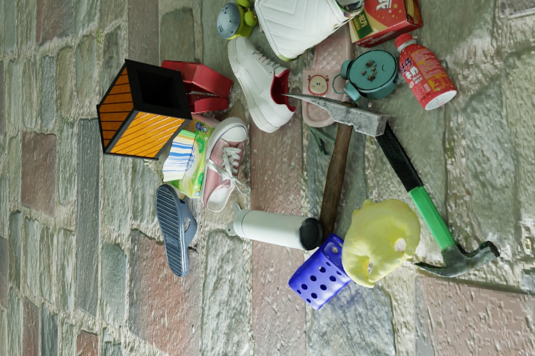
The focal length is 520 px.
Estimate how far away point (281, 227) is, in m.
1.071
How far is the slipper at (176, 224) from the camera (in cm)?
136.1
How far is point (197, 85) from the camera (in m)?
1.223
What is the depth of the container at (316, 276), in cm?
101.6
